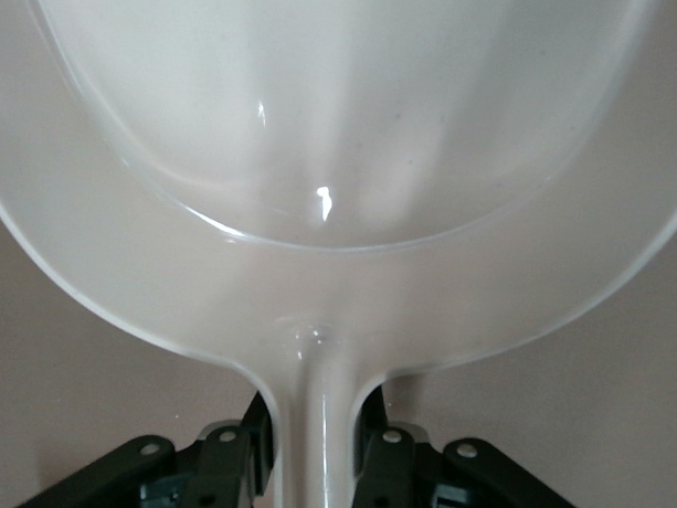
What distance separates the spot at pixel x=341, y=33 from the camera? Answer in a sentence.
Seen from the camera, the spot at pixel x=341, y=33 lies at a depth of 0.145 m.

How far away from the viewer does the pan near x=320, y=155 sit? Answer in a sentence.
From where the picture was taken, the pan near x=320, y=155 is about 0.163 m away.

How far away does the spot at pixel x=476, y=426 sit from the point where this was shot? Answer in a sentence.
Relative to the camera, the spot at pixel x=476, y=426 sits at a depth of 0.208 m.

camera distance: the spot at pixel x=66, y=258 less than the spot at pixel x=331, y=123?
Yep

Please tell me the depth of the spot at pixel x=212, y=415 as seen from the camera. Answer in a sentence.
The spot at pixel x=212, y=415 has a depth from the camera of 0.228 m.

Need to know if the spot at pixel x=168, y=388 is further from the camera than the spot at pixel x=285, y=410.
Yep

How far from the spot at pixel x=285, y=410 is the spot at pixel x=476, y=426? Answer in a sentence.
The vector from the spot at pixel x=476, y=426 to the spot at pixel x=285, y=410 has a length of 0.122 m.

